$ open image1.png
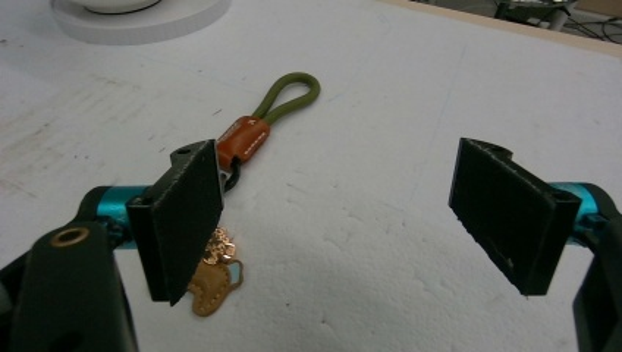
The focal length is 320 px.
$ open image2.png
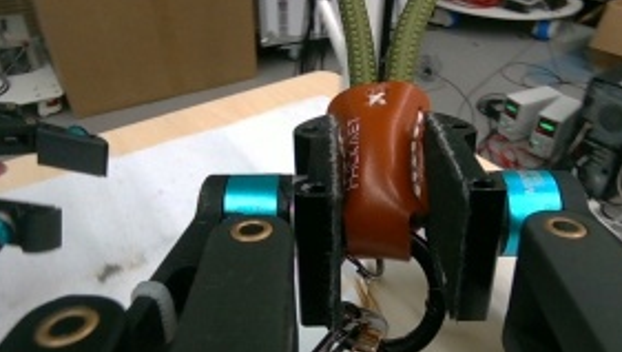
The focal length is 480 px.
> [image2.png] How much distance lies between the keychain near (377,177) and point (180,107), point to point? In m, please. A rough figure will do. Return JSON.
{"result_m": 1.91}
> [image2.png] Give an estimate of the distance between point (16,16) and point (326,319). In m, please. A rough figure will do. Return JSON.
{"result_m": 2.39}
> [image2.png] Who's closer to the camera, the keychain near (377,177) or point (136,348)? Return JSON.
{"result": "point (136,348)"}
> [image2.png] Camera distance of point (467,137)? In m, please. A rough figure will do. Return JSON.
{"result_m": 0.10}
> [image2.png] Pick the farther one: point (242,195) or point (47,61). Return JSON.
{"result": "point (47,61)"}
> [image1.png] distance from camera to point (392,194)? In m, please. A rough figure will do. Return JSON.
{"result_m": 0.18}
